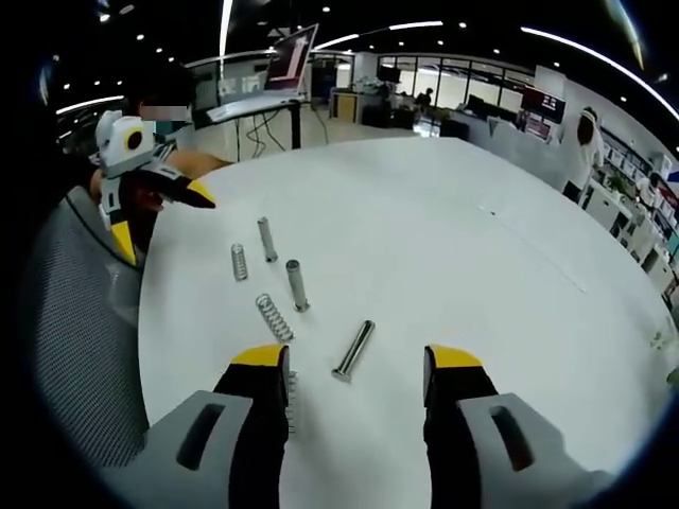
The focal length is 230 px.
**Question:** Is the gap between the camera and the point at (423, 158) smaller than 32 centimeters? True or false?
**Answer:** False.

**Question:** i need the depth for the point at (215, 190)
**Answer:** 41.3 centimeters.

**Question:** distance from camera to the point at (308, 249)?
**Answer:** 28.1 centimeters.

